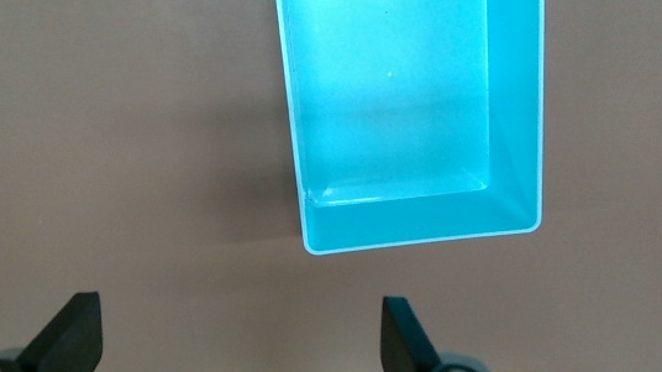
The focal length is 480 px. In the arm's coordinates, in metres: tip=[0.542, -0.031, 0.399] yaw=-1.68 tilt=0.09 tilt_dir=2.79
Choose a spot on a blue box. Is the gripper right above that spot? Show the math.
Blue box: at (410, 8)
Where the gripper would land: (271, 117)
Offset right in the picture ≈ 0.154 m
Offset up in the picture ≈ 0.122 m
Picture right, in the arm's axes = (cos(yaw), sin(yaw)) = (cos(-1.68), sin(-1.68)) = (-0.109, -0.994)
Picture up, in the arm's axes = (-sin(yaw), cos(yaw)) = (0.994, -0.109)
Move = offset right * picture right + offset up * picture up = 0.154 * (-0.109, -0.994) + 0.122 * (0.994, -0.109) = (0.104, -0.166) m
New position = tip + move = (0.542, -0.031) + (0.104, -0.166) = (0.646, -0.197) m
Distance to move = sqrt(0.104^2 + (-0.166)^2) = 0.196 m
Lined up (within 0.02 m)? 0.196 >= 0.02, so no
